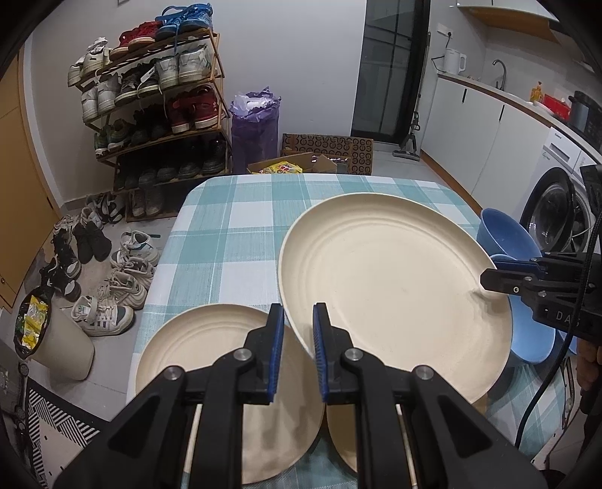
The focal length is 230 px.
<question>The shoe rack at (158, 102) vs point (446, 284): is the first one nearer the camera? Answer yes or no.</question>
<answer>no</answer>
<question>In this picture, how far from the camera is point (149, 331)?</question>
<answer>approximately 0.235 m</answer>
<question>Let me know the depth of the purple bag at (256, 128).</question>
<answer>approximately 0.755 m</answer>
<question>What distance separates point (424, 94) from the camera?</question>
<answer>approximately 1.432 m</answer>
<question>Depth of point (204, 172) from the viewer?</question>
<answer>approximately 0.921 m</answer>
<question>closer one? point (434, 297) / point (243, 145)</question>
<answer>point (434, 297)</answer>
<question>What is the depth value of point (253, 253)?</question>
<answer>approximately 0.341 m</answer>
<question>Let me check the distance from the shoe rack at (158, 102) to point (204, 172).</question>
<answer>approximately 0.430 m</answer>
